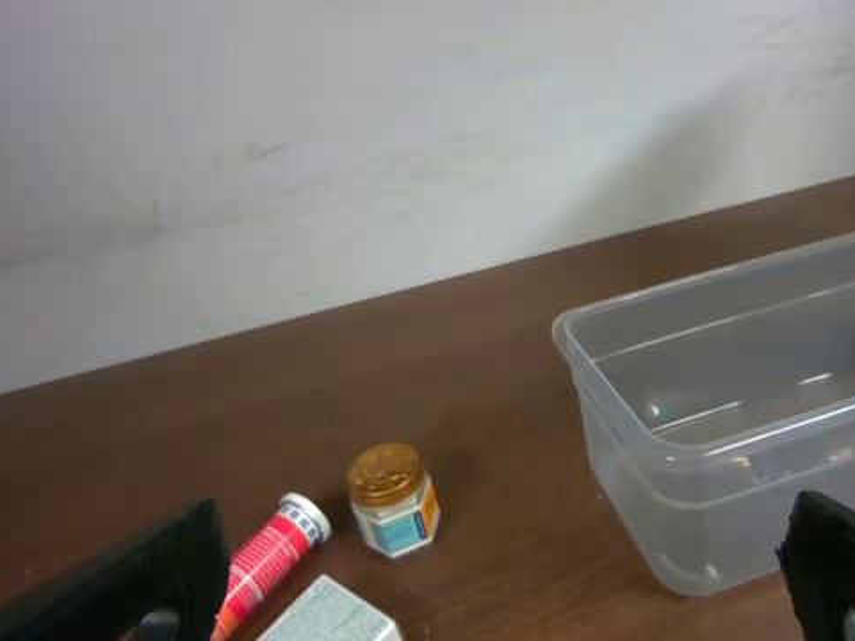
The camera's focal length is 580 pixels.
Input: What length does the jar have? Round it. Tell me briefly.
Output: 6 cm, roughly.
